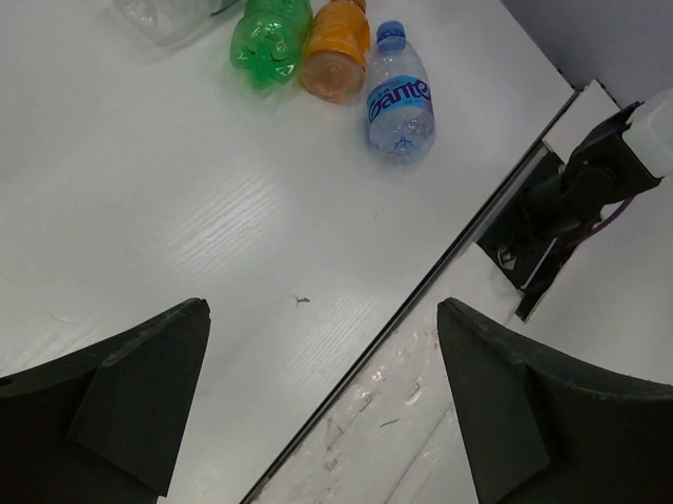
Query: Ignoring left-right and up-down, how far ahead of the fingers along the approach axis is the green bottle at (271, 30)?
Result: Roughly 0.284m
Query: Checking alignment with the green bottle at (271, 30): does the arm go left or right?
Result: Left
